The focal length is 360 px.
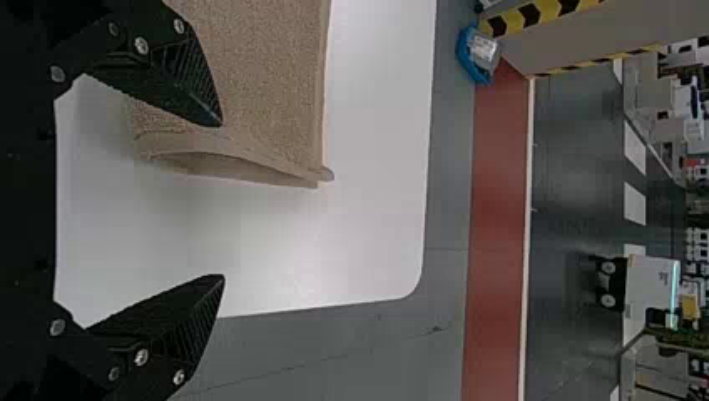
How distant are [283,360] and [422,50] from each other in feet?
3.715

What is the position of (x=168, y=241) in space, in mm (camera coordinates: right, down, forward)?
(-134, 30, 253)

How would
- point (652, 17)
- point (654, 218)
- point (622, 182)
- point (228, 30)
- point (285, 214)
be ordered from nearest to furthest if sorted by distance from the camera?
point (228, 30)
point (285, 214)
point (652, 17)
point (622, 182)
point (654, 218)

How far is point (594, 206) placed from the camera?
13.983ft

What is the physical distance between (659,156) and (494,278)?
28.130 feet

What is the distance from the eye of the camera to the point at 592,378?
414.0 cm

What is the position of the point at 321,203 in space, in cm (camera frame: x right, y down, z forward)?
(-3.6, 0.4, 34.8)

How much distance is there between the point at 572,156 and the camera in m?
3.631

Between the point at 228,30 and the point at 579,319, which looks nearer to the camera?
the point at 228,30

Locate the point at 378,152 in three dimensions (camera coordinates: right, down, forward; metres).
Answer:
(0.021, -0.051, 0.405)

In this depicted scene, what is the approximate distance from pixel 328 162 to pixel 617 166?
613.0 cm

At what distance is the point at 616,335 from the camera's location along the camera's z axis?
5001mm

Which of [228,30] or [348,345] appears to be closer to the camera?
[228,30]

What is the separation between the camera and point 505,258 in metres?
2.511

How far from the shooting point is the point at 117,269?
0.755ft

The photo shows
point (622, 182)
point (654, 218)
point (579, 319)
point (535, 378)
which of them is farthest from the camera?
point (654, 218)

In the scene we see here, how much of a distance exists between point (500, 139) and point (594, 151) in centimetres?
257.5

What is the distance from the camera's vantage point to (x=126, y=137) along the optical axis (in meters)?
0.235

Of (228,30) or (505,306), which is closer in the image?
(228,30)

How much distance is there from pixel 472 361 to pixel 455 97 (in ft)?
5.129

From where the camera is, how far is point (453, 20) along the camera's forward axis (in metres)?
2.050

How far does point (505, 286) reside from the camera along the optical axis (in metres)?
2.508

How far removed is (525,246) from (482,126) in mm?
1080
